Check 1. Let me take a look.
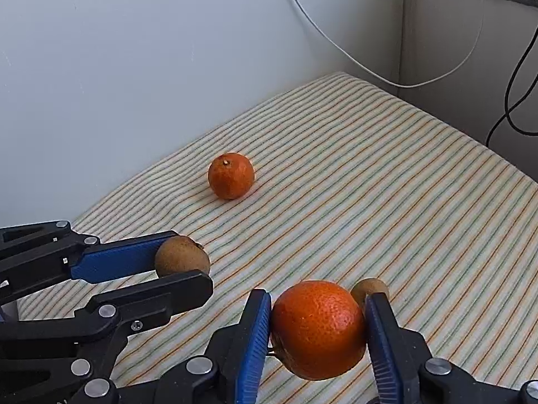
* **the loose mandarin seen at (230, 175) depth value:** 0.268 m
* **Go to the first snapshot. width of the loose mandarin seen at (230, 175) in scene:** 0.039 m
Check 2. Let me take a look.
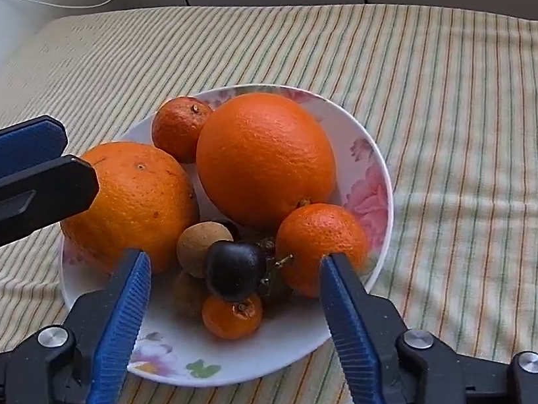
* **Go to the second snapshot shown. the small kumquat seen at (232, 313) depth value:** 0.153 m
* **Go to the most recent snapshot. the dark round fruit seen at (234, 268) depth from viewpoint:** 0.146 m
